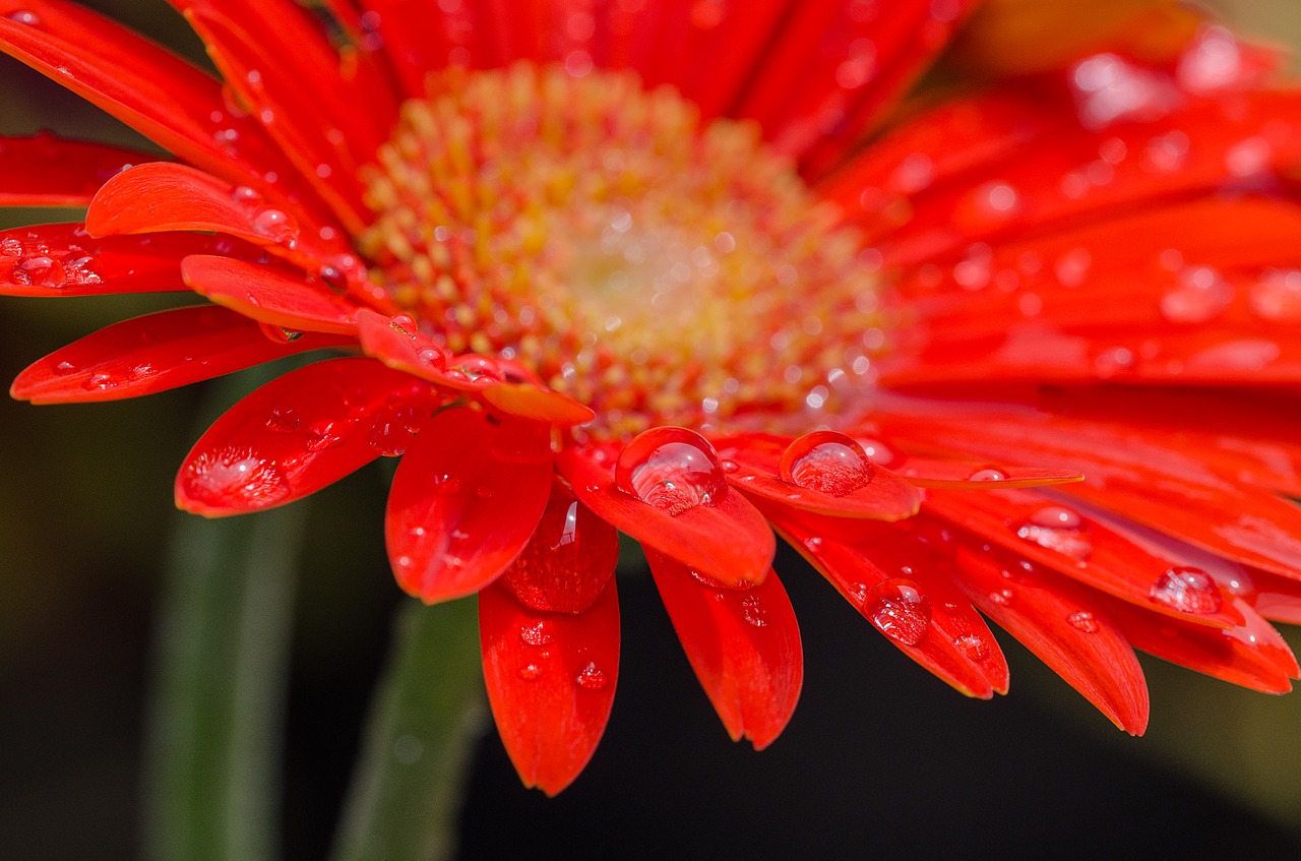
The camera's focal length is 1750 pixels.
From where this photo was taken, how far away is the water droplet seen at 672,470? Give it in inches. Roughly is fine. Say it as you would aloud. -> three inches
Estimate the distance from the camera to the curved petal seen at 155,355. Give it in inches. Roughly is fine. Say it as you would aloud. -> three inches
